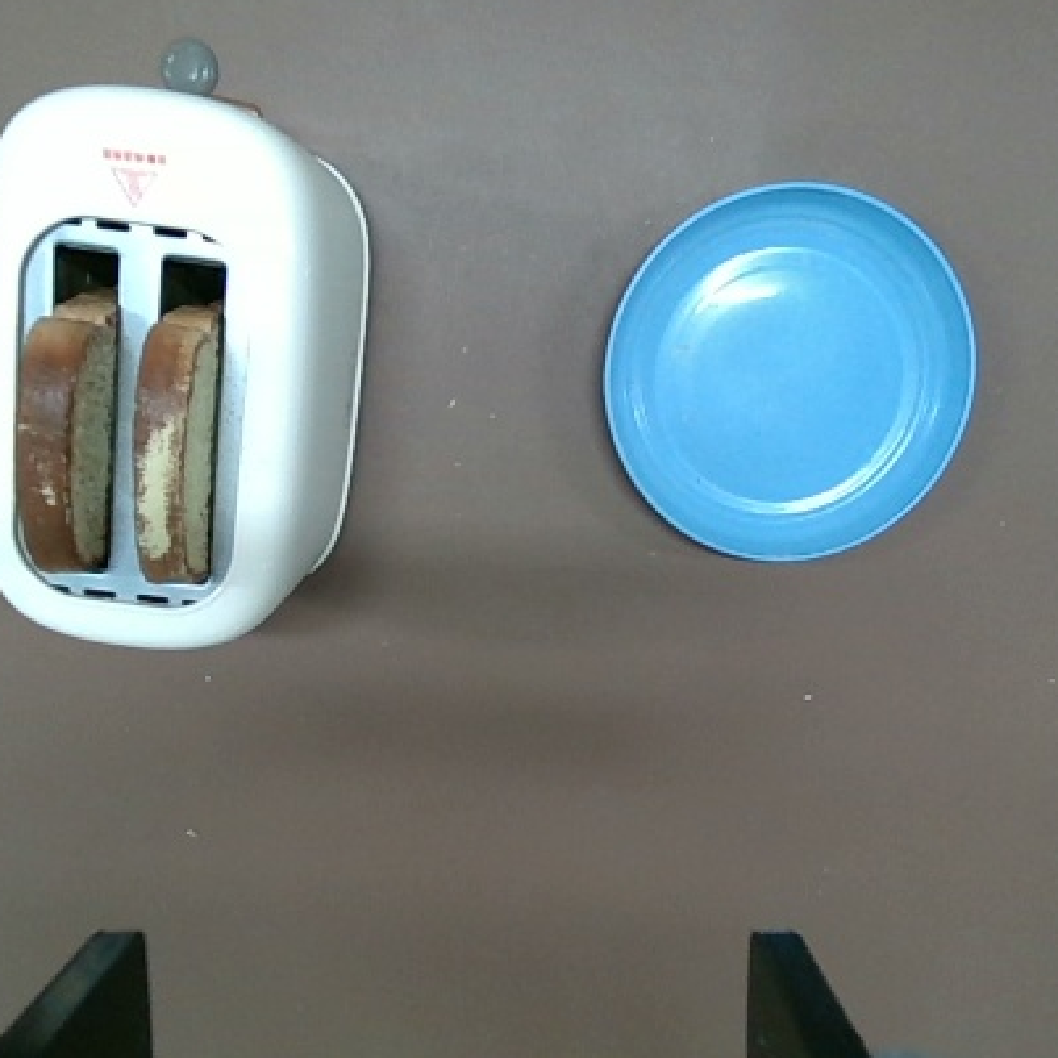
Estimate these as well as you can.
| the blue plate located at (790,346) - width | 7.7 inches |
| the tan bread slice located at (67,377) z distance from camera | 14.2 inches |
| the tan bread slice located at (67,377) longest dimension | 4.0 inches |
